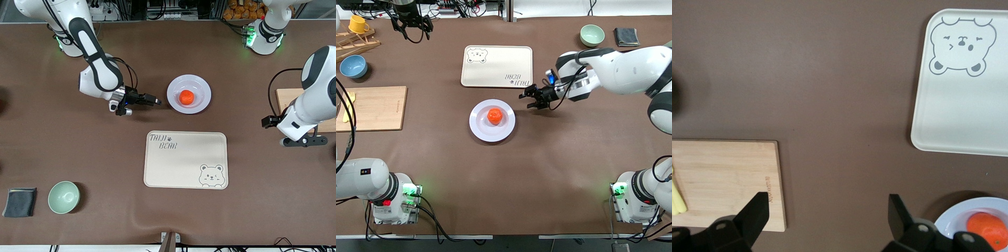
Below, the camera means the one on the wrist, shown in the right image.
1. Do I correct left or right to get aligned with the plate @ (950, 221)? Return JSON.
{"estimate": "right"}
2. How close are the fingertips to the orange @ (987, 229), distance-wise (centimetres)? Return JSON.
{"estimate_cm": 43.9}
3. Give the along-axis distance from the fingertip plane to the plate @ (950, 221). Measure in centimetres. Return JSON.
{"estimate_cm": 28.3}
